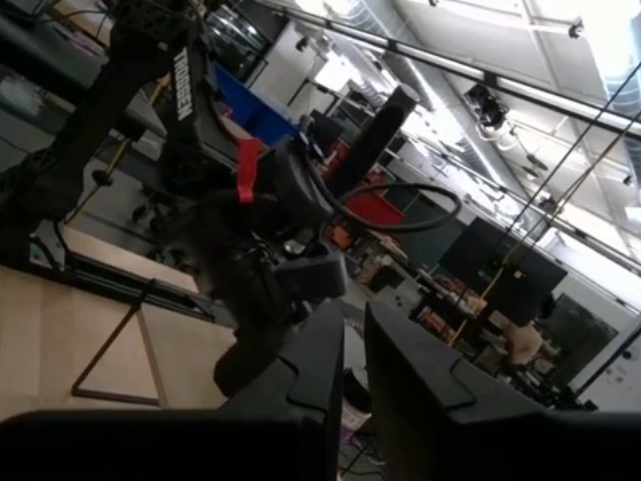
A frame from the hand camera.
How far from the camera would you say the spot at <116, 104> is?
It's about 0.55m away.

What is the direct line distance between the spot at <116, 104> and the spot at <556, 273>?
About 2.38m apart.

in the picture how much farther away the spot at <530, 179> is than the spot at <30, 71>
The spot at <530, 179> sits 4.18m further back.

